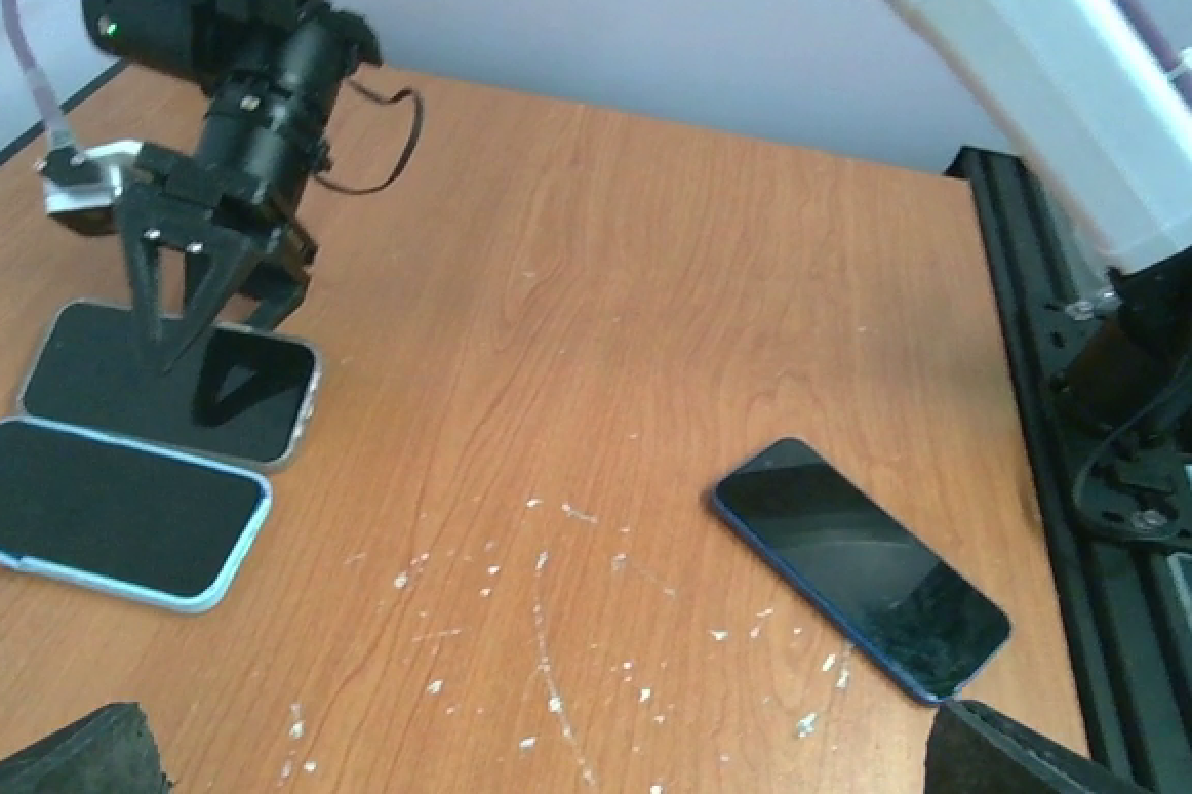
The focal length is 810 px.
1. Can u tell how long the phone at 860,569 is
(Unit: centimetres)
roughly 14.6 centimetres
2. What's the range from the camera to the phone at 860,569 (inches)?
roughly 15.6 inches
